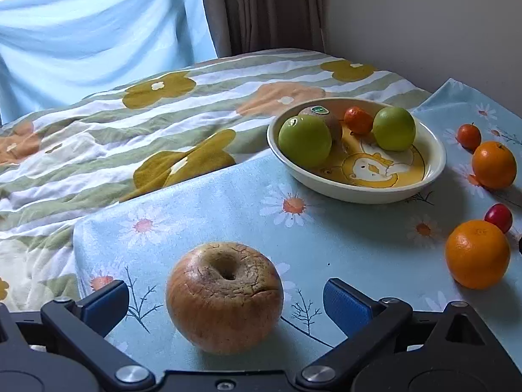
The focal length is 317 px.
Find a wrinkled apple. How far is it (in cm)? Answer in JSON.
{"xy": [224, 297], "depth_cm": 16.5}
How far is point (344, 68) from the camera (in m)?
1.034
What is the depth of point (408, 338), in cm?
8.7
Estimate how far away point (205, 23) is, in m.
1.378
